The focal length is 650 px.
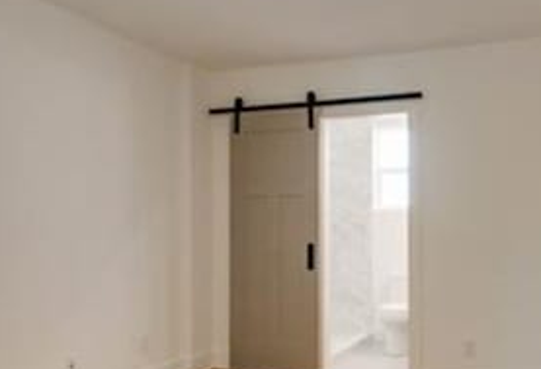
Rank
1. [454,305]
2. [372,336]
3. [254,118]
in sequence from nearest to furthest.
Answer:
1. [454,305]
2. [254,118]
3. [372,336]

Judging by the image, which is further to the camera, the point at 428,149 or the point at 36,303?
the point at 428,149

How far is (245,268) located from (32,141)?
2.08 m

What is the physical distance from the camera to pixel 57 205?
3.96 m

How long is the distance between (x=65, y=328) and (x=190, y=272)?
4.47 feet

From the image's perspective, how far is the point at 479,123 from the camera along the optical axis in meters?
4.47

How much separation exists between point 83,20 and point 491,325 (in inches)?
131

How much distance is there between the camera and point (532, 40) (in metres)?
4.33

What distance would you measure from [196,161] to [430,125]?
1.88 metres

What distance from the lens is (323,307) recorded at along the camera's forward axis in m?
4.96

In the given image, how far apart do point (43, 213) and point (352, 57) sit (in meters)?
2.46

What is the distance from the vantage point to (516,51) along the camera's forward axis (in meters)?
4.39

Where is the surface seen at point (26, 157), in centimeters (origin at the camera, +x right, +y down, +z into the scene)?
(-136, -14, 377)

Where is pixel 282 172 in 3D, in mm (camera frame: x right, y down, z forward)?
(104, -81, 5168)

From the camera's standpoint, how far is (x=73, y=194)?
13.4 feet

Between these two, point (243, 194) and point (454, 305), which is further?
point (243, 194)

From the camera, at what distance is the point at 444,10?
383cm

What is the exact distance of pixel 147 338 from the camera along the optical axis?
15.4ft

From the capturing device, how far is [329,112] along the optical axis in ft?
16.3

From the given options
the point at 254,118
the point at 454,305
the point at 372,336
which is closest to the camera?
the point at 454,305

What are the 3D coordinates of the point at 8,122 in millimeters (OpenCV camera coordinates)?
(-1405, -324, 3672)

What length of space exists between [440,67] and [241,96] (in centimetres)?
163

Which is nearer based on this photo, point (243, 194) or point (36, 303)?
point (36, 303)
